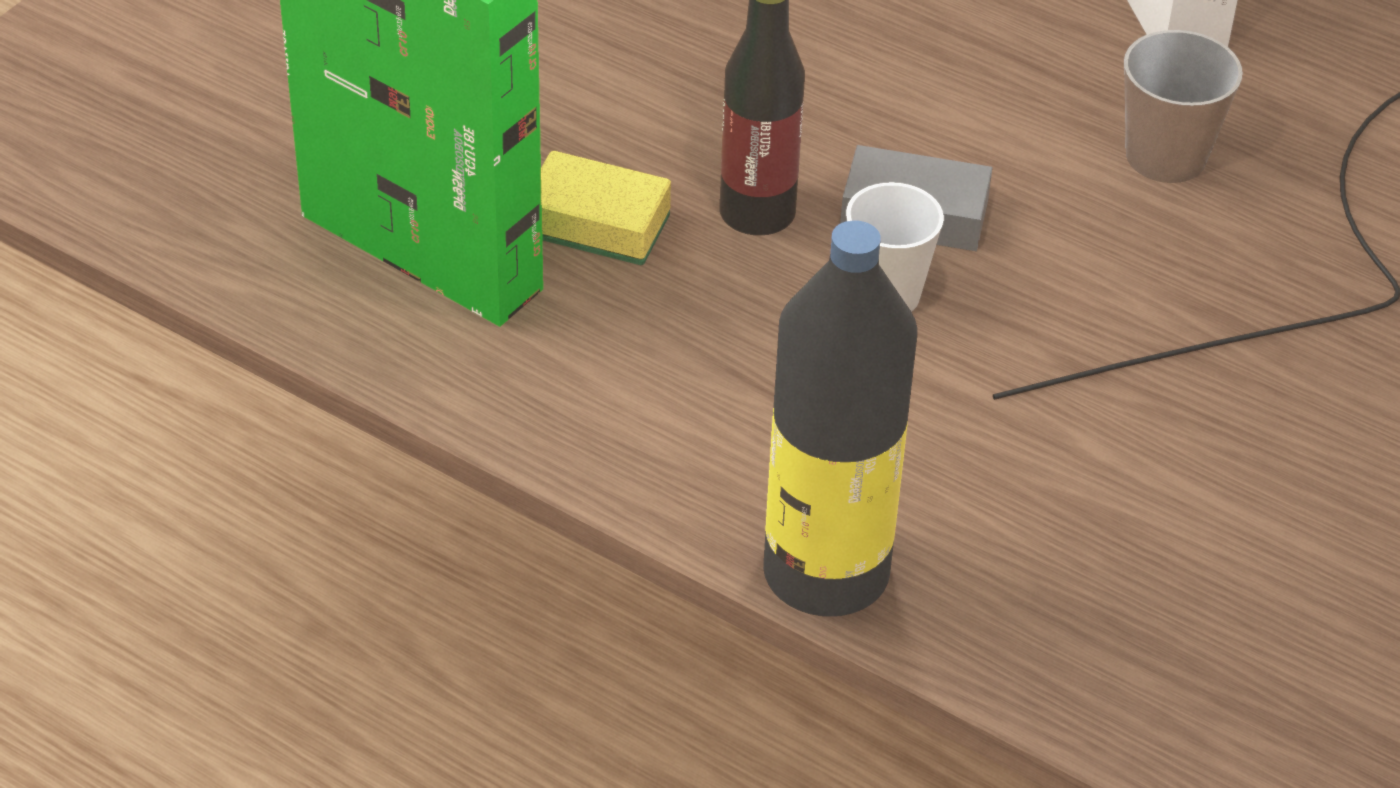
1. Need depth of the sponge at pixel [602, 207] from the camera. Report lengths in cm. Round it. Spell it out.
two hundred fourteen centimetres
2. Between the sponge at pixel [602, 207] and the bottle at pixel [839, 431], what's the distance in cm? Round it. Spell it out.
forty-three centimetres
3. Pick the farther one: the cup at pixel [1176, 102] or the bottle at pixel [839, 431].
the cup
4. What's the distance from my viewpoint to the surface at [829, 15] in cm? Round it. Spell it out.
two hundred thirty-seven centimetres
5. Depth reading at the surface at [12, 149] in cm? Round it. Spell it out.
two hundred twenty-three centimetres
